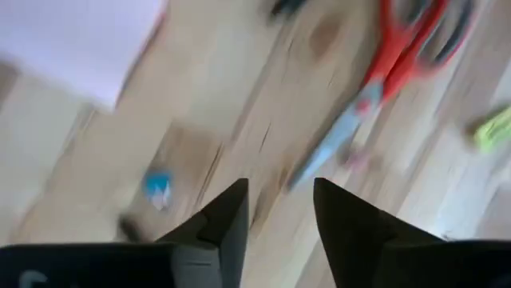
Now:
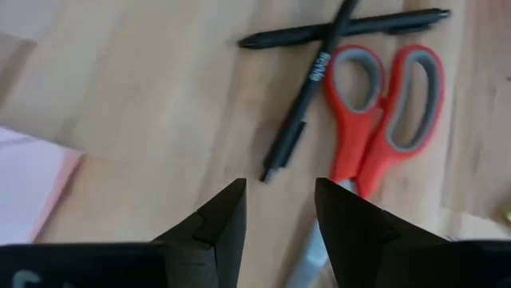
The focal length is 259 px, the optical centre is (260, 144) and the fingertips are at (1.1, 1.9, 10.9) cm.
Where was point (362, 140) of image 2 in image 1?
[397, 53]
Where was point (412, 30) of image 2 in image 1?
out of view
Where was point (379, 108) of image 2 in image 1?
[417, 29]
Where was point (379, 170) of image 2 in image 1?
[401, 81]
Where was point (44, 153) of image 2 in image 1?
out of view
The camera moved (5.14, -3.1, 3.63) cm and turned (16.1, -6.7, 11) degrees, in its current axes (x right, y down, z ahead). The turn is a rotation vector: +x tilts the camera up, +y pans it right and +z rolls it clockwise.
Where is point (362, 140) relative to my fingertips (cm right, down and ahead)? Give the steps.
Same point in image 1: (397, 53)
Lens distortion: small
With the camera's turn undone = (397, 53) rotated by (-16.1, 6.7, -11) degrees = (413, 99)
Disparity in x = 413 - 362 = 51 px
Pixels from centre = 413 - 260 = 153 px
Depth = (focal length * move right - pixels from centre * move ahead) / disparity = (259 * 5.14 - 153 * 3.63) / 51 = (1331.26 - 555.39) / 51 = 775.87 / 51 = 15.2 cm
Right of the camera = (x - centre x) * depth / focal length = (362 - 260) * 15.2 / 259 = 6.0 cm
Down from the camera = (y - centre y) * depth / focal length = (140 - 144) * 15.2 / 259 = -0.2 cm
Offset = (right, down, depth) - fingertips = (6.0, -0.2, 15.2) - (1.1, 1.9, 10.9) = (4.9, -2.1, 4.3) cm
If I closed now, would that point be between the fingertips? no
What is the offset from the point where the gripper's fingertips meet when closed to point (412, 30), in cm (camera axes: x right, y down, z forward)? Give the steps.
Same point in image 1: out of view, so can't triangulate
Estimated depth ~ 17.3 cm
Right of the camera ~ 10.3 cm
Down from the camera ~ -7.7 cm
Offset = (right, down, depth) - fingertips = (10.3, -7.7, 17.3) - (1.1, 1.9, 10.9) = (9.2, -9.6, 6.4) cm
If I closed now, would that point be between the fingertips? no
